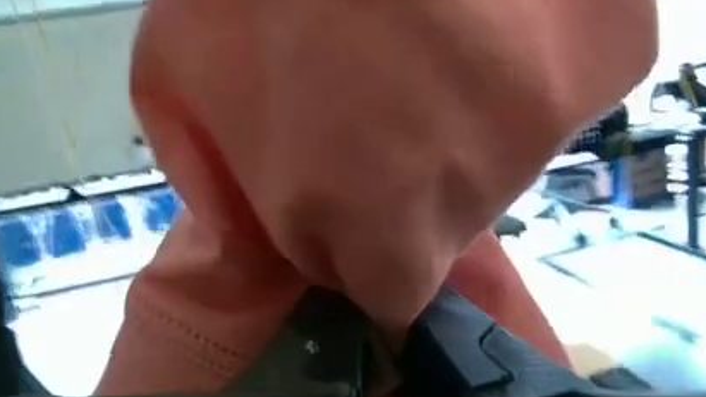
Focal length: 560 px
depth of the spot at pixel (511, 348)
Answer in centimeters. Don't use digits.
Seven centimetres.
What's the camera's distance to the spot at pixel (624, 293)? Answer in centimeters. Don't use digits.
Two hundred eighty-seven centimetres.
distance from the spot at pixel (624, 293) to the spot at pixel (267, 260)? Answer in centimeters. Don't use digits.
Three hundred thirteen centimetres.
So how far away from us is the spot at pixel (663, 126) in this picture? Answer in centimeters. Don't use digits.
Two hundred sixty-eight centimetres.
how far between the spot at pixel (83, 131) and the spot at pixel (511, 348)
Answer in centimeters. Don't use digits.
Three hundred ten centimetres.
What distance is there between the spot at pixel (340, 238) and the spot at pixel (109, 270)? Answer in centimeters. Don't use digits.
Three hundred fifty-one centimetres.
